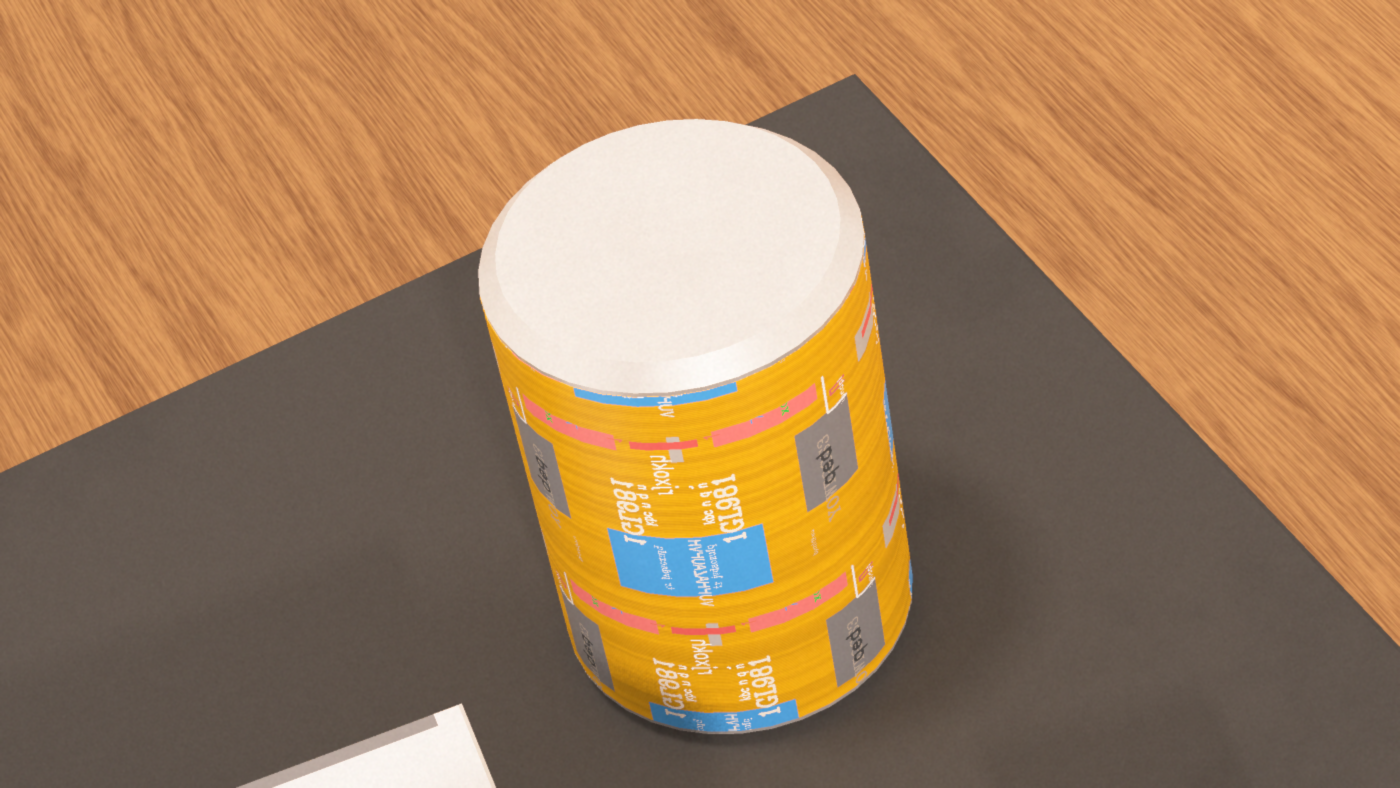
Judging by eye, the can at [703, 420] is 23.4 inches from the camera.
The distance from the spot at [226, 363] to the can at [703, 420] is 61.1 inches.
The offset in depth of the spot at [1079, 271] relative to the spot at [606, 447] is 57.5 inches.
Of the spot at [1301, 263] and the spot at [1220, 558], the more distant from the viewpoint is the spot at [1301, 263].
From the spot at [735, 280] to the spot at [1220, 558] it is 5.6 inches.
In camera coordinates, the spot at [669, 439] has a depth of 23.5 inches.
Relative to the camera, the spot at [735, 280] sits at a depth of 23.7 inches.
Looking through the camera, the spot at [226, 363] is about 83.3 inches away.
